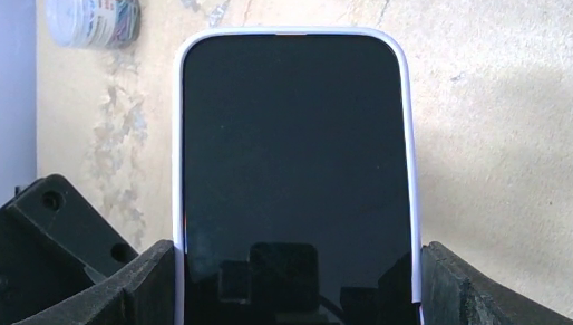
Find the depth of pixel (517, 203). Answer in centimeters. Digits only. 21.9
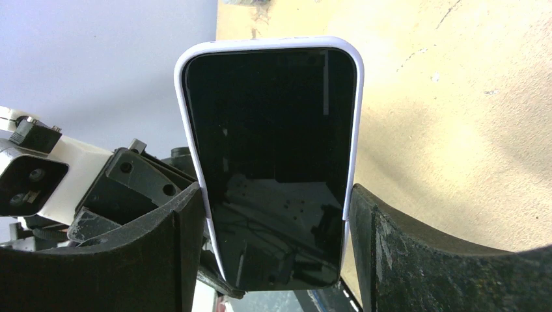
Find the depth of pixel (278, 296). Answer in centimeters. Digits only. 46.0
